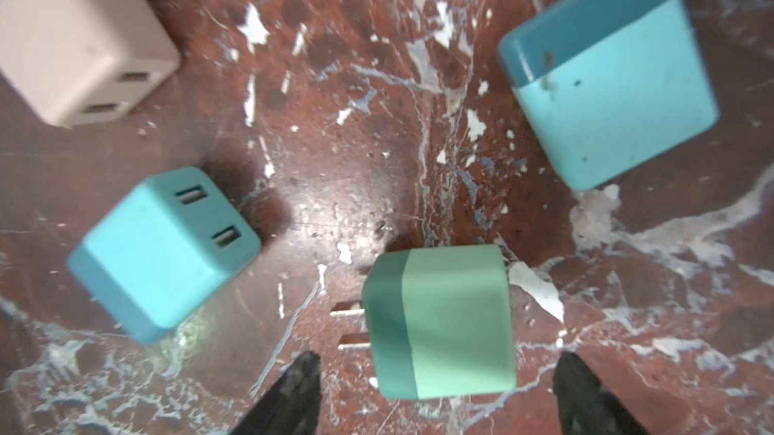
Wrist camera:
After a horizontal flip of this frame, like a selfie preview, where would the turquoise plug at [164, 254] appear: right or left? Right
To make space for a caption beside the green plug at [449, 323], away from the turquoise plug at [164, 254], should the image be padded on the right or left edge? Right
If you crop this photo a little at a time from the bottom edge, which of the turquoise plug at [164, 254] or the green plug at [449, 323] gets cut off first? The green plug
